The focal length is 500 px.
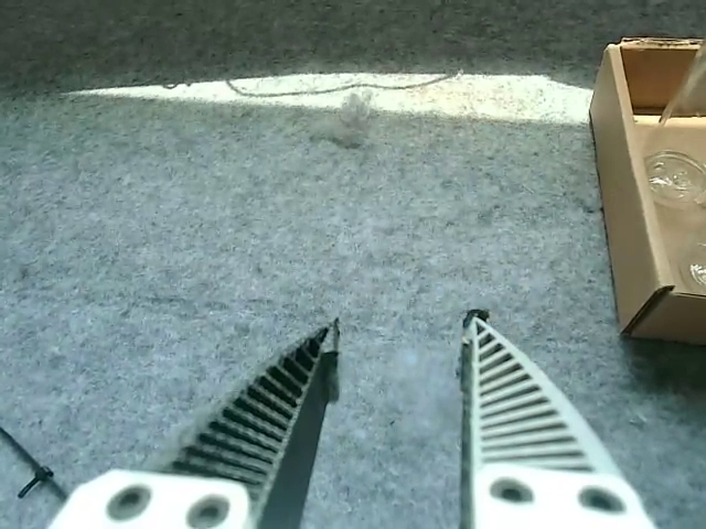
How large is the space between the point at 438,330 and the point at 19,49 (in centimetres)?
39.1

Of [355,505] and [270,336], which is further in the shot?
[270,336]

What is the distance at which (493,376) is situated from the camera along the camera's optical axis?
10.8 centimetres

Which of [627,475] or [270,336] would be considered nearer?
[627,475]

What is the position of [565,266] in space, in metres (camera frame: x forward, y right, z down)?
(0.237, 0.101, 0.001)

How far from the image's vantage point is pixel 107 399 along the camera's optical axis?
22.3cm

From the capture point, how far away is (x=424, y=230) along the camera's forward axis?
0.256 m

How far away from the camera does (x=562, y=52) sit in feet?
1.058

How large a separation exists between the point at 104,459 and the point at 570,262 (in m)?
0.225

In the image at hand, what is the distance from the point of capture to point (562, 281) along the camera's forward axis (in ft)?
0.764

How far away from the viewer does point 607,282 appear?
9.07 inches

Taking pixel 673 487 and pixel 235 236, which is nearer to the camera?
pixel 673 487

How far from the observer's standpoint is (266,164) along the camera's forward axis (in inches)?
11.51

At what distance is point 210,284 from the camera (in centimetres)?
25.0

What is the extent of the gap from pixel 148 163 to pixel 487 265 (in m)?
0.208

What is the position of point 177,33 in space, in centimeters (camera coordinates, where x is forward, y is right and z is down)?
(37.4, -13.1, -17.2)

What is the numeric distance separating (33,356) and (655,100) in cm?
35.2

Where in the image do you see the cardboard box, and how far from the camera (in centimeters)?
(623, 209), 22.3 centimeters
